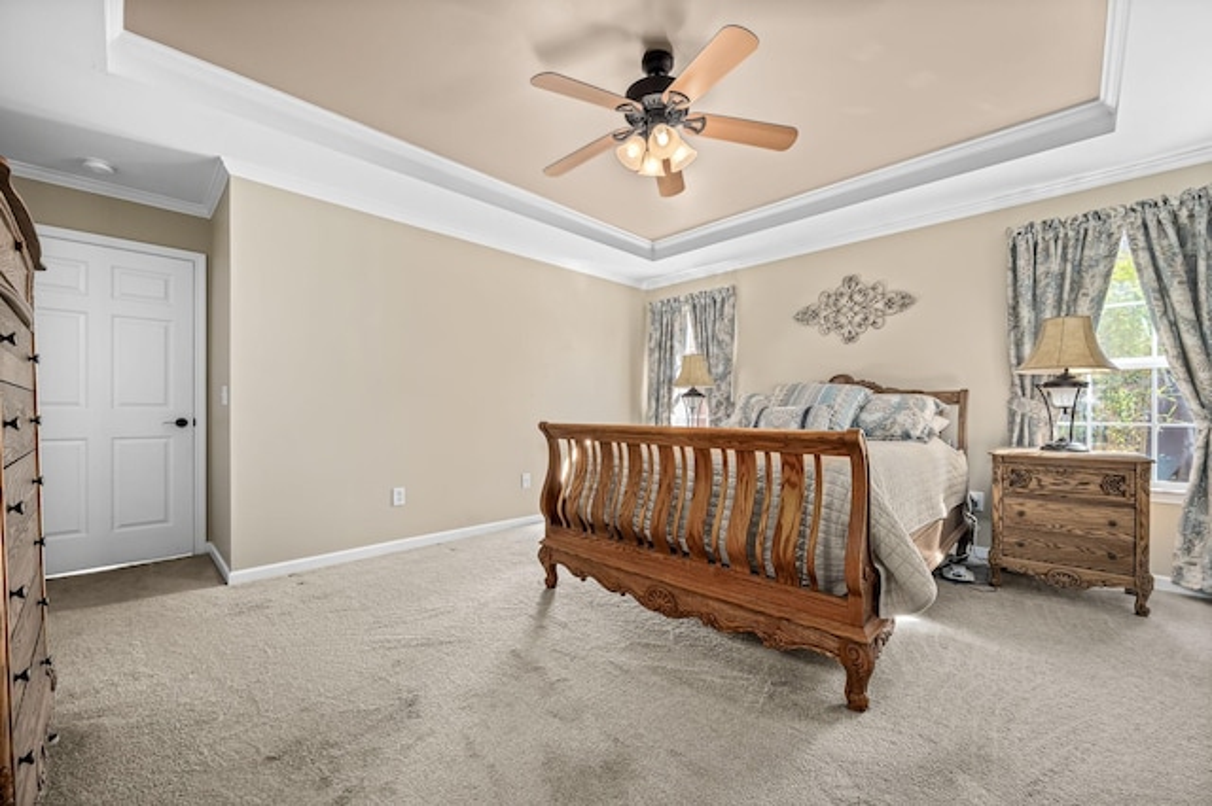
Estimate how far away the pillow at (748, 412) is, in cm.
397.1
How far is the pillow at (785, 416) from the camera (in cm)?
354.3
